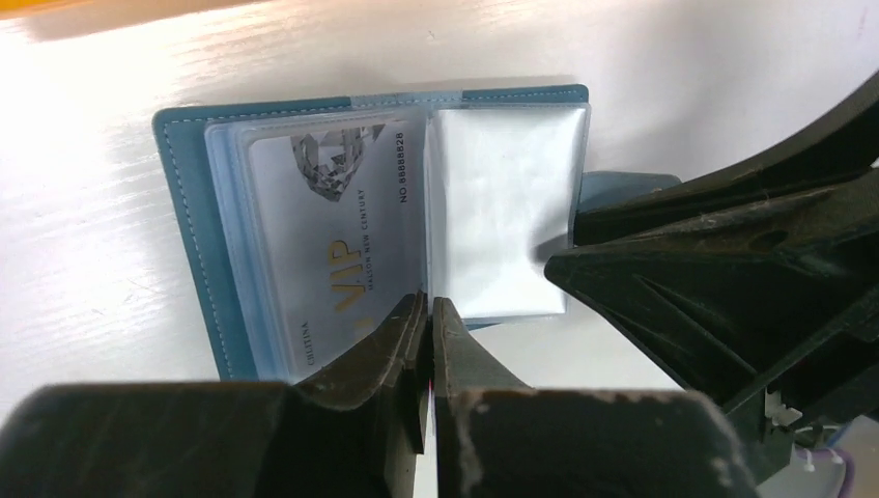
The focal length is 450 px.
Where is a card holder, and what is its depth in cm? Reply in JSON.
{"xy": [343, 194], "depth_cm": 14.7}
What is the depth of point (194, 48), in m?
0.137
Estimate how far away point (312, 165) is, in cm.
14.1
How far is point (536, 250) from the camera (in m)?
0.189
